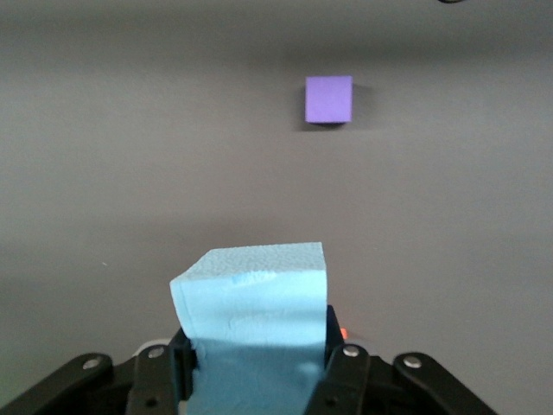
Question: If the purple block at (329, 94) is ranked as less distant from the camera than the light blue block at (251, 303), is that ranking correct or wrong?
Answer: wrong

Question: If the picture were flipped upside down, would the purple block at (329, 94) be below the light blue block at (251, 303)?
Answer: yes

